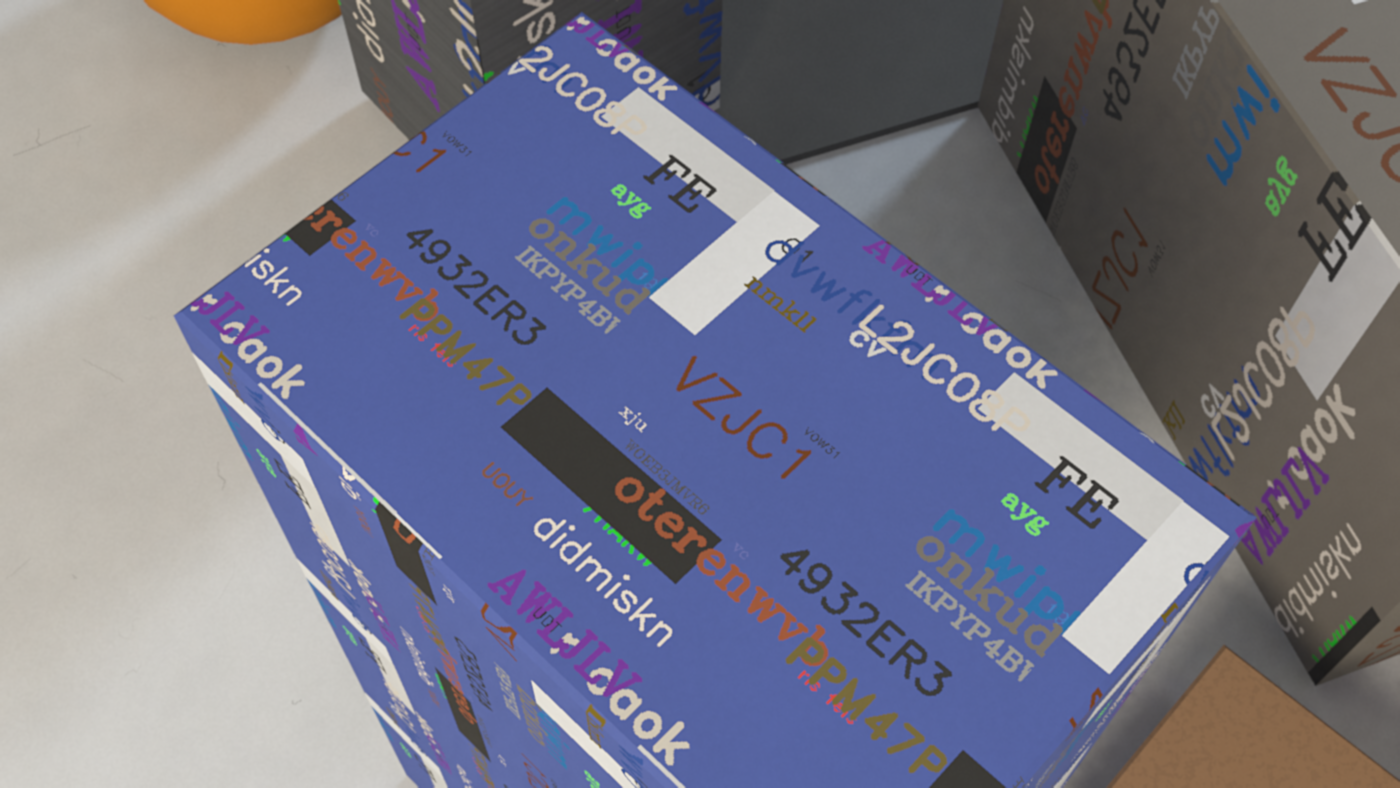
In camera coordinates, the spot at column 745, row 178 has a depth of 8 in.
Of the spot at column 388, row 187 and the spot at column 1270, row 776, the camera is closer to the spot at column 388, row 187.
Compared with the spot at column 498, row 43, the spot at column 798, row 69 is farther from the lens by 3 in.
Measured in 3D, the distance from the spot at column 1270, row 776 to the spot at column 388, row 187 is 8 in.
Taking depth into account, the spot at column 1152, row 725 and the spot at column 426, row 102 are 9 in apart.
